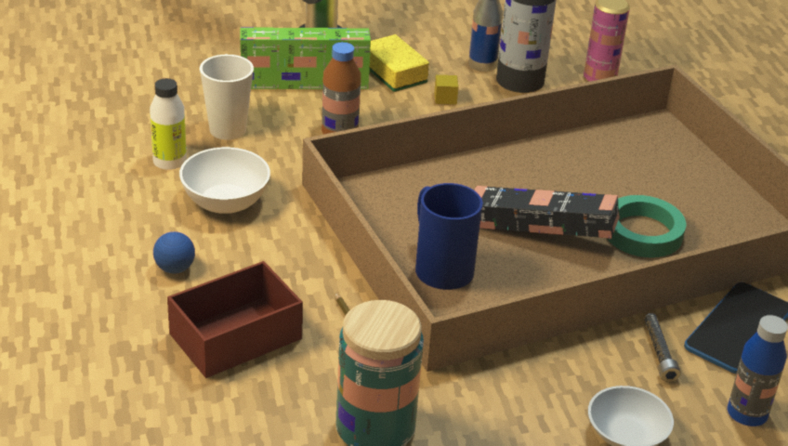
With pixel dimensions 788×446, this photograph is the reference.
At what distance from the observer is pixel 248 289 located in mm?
1649

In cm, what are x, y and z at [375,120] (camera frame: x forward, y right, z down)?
(201.1, -2.7, -15.2)

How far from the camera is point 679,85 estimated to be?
2032 millimetres

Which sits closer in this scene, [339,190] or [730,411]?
[730,411]

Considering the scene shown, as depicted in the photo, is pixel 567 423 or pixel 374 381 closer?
pixel 374 381

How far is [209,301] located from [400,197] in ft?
1.153

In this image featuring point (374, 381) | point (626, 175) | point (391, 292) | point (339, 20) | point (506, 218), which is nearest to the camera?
point (374, 381)

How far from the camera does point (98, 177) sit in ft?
6.093

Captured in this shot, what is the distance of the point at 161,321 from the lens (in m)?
1.632

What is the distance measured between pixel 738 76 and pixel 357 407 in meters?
1.036

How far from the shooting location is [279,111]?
201.7 cm

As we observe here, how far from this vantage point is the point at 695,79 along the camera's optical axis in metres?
2.159

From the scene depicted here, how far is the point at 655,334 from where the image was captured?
64.30 inches

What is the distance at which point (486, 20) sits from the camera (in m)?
2.087

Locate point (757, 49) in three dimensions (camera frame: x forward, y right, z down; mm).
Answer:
(2248, 601, -286)

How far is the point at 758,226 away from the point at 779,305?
17.2 centimetres

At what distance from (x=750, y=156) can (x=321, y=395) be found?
0.746 metres
